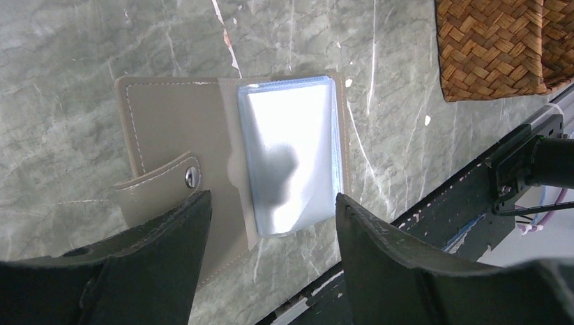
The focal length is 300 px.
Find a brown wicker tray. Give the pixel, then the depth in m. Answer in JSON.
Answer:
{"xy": [492, 42], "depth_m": 0.244}

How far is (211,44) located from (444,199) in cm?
27.7

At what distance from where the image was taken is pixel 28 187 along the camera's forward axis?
0.451 feet

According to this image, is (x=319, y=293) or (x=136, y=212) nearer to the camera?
(x=136, y=212)

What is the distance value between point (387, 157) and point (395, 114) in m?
0.038

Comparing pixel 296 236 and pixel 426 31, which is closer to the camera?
pixel 296 236

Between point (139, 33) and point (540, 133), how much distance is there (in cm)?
49.1

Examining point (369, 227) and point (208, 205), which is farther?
point (208, 205)

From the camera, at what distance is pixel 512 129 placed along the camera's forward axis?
0.386m

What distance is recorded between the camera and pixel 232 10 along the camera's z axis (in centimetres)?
17.8

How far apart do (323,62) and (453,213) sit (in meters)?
0.232

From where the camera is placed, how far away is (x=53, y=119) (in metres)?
0.139

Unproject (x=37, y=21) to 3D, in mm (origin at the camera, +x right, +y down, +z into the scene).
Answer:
(-112, -63, 132)

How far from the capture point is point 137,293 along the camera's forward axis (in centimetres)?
7.5

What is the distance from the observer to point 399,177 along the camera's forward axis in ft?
0.904

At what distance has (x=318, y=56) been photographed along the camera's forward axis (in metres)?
0.214

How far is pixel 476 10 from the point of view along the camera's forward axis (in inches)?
9.70

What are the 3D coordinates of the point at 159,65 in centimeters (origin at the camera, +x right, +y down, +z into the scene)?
(-6.9, -5.2, 16.1)
